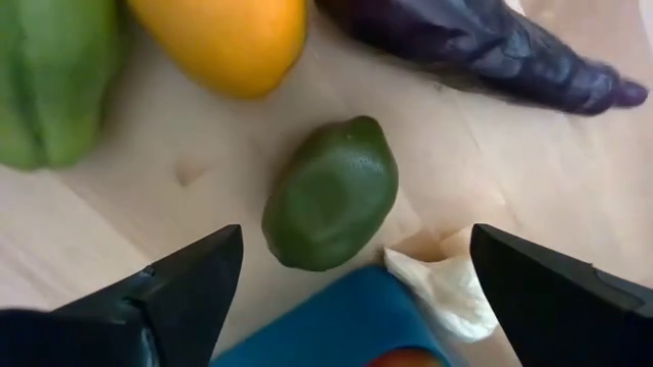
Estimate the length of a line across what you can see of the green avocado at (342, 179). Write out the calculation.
Real span ≈ 7.6 cm
Edges: (290, 266), (377, 123)
Span in pixels = sqrt((377 - 290)^2 + (266 - 123)^2) = 167 px
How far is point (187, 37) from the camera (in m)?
0.11
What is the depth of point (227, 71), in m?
0.11
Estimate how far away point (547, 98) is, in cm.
14.5
